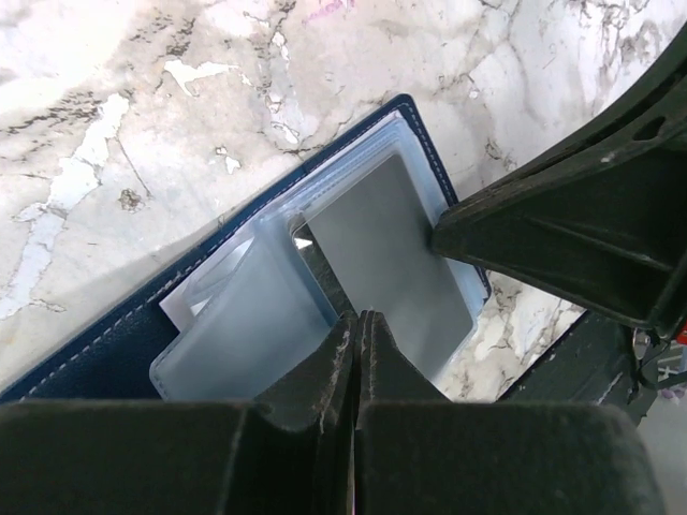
So how far away from us is the point at (487, 380) in this picture? Roughly is fine. Don't use digits. -> Twenty-three centimetres
distance the point at (681, 150) and the point at (487, 380)
Roughly is fine. Don't use digits. -> Fifteen centimetres
Please estimate how far the point at (134, 52) lies from the point at (553, 199). Roughly is fine. Don't use digits. -> Thirteen centimetres
Find the distance between the point at (620, 127) and the camera. Roughly is fine. Don't use digits. -> Fourteen centimetres
Estimate the distance from the camera to the point at (338, 192). Roughly is fine. Don't use digits. -> Sixteen centimetres
Okay, the point at (134, 52) versus the point at (479, 33): which one's closer to the camera? -> The point at (134, 52)
Who's farther from the camera here, the point at (681, 150) or the point at (553, 199)? -> The point at (553, 199)
